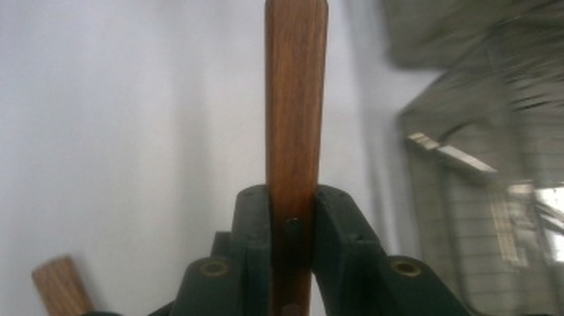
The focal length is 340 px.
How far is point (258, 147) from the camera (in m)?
0.190
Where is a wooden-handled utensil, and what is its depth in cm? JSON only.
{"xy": [294, 119], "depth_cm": 8.2}
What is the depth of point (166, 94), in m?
0.189
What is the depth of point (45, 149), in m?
0.172
